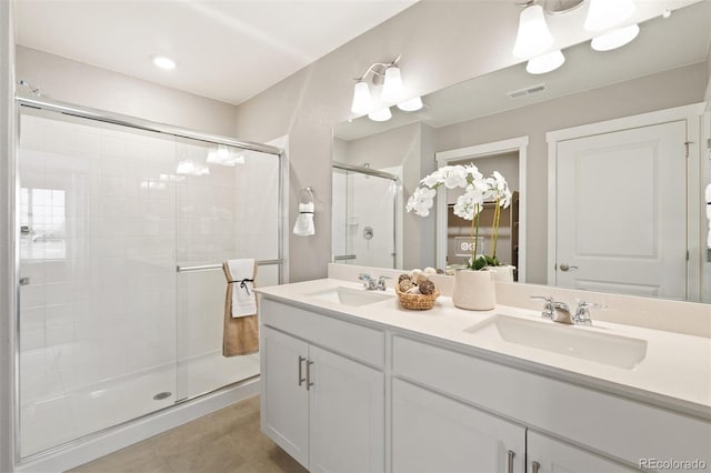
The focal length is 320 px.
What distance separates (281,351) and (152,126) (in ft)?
4.97

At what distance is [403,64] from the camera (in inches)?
69.9

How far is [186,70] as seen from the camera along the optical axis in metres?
2.42

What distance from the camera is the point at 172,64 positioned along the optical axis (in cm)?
233

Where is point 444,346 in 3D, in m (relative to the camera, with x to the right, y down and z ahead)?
(0.28, 0.34, 0.99)

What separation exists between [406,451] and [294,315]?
718 mm

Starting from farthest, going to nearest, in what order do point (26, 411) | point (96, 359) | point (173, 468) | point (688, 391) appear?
point (96, 359) > point (26, 411) > point (173, 468) > point (688, 391)

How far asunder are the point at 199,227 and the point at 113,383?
1.31 meters

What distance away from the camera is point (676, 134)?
1043 mm

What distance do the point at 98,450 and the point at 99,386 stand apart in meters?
0.77

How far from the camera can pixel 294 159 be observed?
246cm

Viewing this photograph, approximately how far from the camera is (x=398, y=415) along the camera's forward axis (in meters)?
1.10

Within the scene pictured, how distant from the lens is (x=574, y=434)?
2.47ft

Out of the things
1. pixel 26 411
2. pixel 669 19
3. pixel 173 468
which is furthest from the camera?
pixel 26 411

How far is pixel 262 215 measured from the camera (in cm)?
256

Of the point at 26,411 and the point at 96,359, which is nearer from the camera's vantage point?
the point at 26,411

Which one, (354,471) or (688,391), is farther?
(354,471)

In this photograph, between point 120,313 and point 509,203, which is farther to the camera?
point 120,313

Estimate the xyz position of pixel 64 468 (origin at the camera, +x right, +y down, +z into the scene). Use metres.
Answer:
(-1.45, 1.16, 1.60)

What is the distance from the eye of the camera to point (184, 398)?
210 cm

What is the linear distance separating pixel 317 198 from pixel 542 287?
151 centimetres

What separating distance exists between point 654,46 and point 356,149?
1.39 meters

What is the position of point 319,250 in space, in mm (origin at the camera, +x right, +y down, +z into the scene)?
(-259, 100, 2295)
